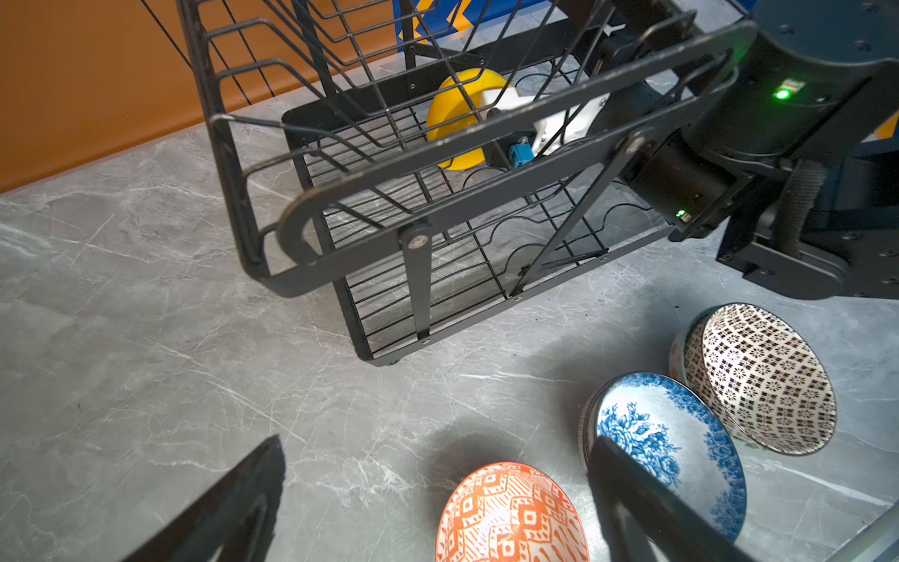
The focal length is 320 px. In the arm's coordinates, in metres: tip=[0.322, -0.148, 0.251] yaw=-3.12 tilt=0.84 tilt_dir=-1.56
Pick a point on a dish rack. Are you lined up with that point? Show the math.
Dish rack: at (466, 260)
Going straight down, the gripper lands at: (433, 422)
Gap right in the picture ≈ 0.040 m
Gap up in the picture ≈ 0.163 m
Picture right, in the arm's axes = (cos(yaw), sin(yaw)) = (cos(-3.12), sin(-3.12)) = (-1.000, -0.022)
Picture up, in the arm's axes = (-sin(yaw), cos(yaw)) = (0.022, -1.000)
Move = gap right × picture right + gap up × picture up = 0.040 × (-1.000, -0.022) + 0.163 × (0.022, -1.000) = (-0.036, -0.164) m
Goal = tip + move = (0.322, -0.148) + (-0.036, -0.164) = (0.286, -0.312) m
Length of the move = √((-0.036)² + (-0.164)²) = 0.168 m
Lined up (within 0.02 m)? 0.168 ≥ 0.02, so no
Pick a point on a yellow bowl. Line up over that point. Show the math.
Yellow bowl: at (447, 106)
Going straight down, the gripper lands at: (433, 422)
Gap right in the picture ≈ 0.015 m
Gap up in the picture ≈ 0.272 m
Picture right, in the arm's axes = (cos(yaw), sin(yaw)) = (cos(-3.12), sin(-3.12)) = (-1.000, -0.022)
Picture up, in the arm's axes = (-sin(yaw), cos(yaw)) = (0.022, -1.000)
Move = gap right × picture right + gap up × picture up = 0.015 × (-1.000, -0.022) + 0.272 × (0.022, -1.000) = (-0.009, -0.272) m
Goal = tip + move = (0.322, -0.148) + (-0.009, -0.272) = (0.313, -0.420) m
Length of the move = √((-0.009)² + (-0.272)²) = 0.272 m
Already lined up (within 0.02 m)? 0.272 ≥ 0.02, so no
